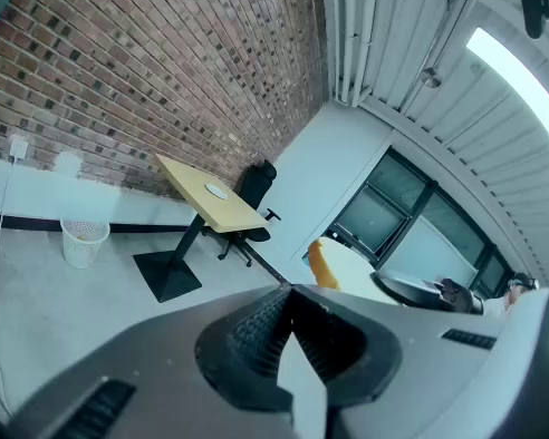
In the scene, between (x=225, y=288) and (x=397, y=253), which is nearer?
(x=225, y=288)

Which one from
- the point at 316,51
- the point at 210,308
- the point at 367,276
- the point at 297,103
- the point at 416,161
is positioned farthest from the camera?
the point at 416,161

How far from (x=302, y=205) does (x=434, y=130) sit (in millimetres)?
2185

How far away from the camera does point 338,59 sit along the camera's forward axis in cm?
130.4

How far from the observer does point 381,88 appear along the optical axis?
1643 mm

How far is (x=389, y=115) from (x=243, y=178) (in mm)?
2295

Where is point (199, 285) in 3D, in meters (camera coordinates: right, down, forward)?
(-0.612, 0.544, 1.303)

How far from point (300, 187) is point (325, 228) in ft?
2.14

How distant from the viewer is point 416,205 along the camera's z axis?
2.13m

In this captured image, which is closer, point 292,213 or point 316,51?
point 316,51

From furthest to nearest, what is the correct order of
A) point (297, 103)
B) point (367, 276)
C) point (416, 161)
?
1. point (416, 161)
2. point (297, 103)
3. point (367, 276)

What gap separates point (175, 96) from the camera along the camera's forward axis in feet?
2.62

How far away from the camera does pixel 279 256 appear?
7.554 feet

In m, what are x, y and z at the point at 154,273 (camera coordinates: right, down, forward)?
(-0.849, 0.397, 1.069)

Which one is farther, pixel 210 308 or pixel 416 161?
pixel 416 161

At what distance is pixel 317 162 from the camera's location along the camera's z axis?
2.20 metres

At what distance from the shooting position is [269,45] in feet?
2.95

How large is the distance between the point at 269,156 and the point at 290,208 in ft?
2.52

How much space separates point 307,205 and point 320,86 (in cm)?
164.6

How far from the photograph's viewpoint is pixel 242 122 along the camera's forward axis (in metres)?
1.37

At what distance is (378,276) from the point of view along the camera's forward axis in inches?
6.04

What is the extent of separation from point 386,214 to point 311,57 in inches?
93.62

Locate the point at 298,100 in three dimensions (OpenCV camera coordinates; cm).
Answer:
(26.3, -140.8, 169.1)
